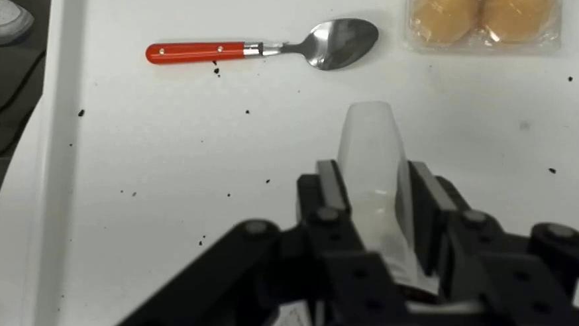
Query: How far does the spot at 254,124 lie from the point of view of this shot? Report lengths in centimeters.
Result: 39.8 centimeters
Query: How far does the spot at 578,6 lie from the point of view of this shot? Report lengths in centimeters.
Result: 36.8 centimeters
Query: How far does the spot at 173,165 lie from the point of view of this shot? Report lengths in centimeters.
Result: 40.6 centimeters
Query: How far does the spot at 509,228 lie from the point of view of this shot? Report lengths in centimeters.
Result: 36.6 centimeters
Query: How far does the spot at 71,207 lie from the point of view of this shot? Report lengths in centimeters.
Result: 41.7 centimeters
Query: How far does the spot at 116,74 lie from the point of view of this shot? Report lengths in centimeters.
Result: 41.7 centimeters
